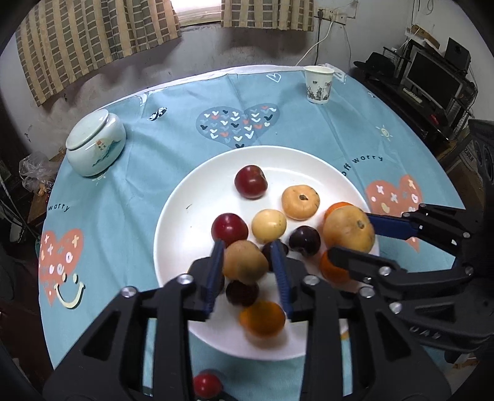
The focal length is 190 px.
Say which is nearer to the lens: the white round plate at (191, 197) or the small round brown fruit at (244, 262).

small round brown fruit

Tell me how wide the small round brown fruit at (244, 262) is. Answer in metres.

0.04

